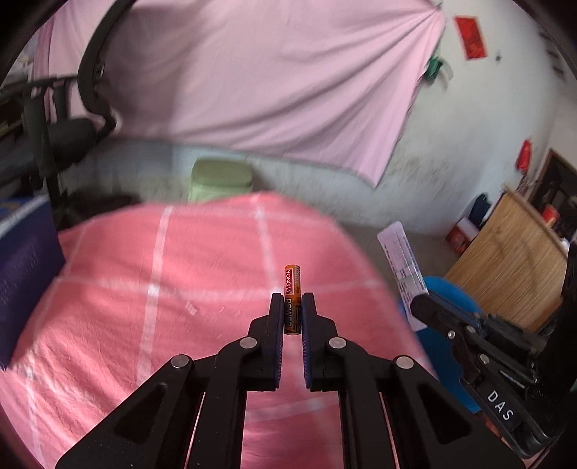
(1) distance the surface at (x=141, y=118) and the surface at (x=152, y=296)
Solution: 34.3 in
(2) Which of the surface at (x=152, y=296) and the surface at (x=320, y=273) is at the front, depth-wise?
Solution: The surface at (x=152, y=296)
(3) what is distance of the surface at (x=192, y=160) to the camera
Solution: 34.1 in
(4) What depth does the camera see the surface at (x=132, y=286) at?
Solution: 5.6 in
(5) How far is it from the surface at (x=324, y=141) over to the surface at (x=320, y=273)?
Solution: 34.2 in
